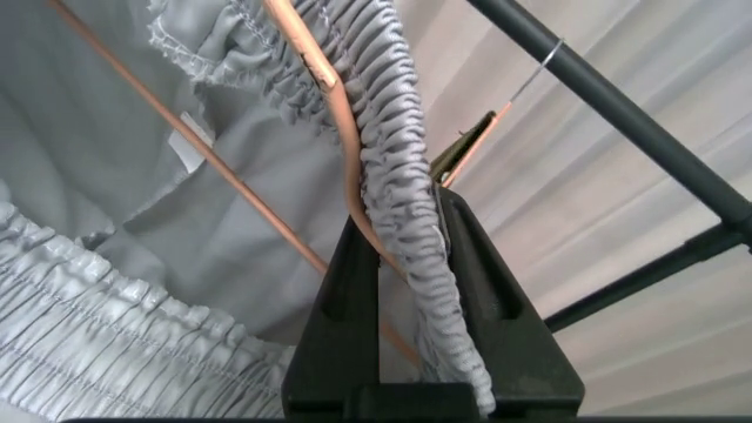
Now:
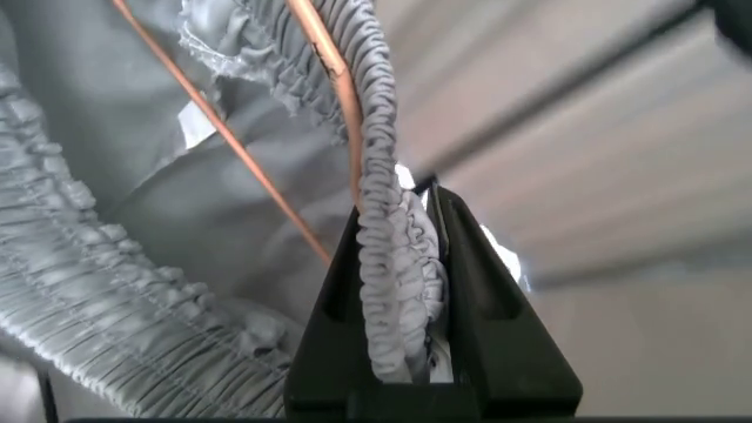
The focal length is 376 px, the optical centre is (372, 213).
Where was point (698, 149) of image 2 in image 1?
out of view
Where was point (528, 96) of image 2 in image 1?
[566, 252]
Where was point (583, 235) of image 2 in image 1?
[649, 396]
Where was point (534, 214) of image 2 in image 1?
[588, 370]
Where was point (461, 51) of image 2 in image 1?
[497, 212]
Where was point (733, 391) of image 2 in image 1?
out of view
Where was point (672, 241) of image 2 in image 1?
out of view
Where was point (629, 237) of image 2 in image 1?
[706, 401]
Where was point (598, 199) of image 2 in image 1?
[659, 355]
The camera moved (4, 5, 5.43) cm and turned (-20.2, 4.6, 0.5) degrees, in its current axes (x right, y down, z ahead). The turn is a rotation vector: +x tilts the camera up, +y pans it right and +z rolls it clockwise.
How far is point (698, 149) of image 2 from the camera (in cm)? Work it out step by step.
Match in image 1: out of view, so can't triangulate
Estimated depth ≈ 103.3 cm
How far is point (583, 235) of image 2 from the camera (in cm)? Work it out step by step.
Match in image 1: (649, 396)
Lens distortion: too large to triangulate
Estimated depth ≈ 142.0 cm
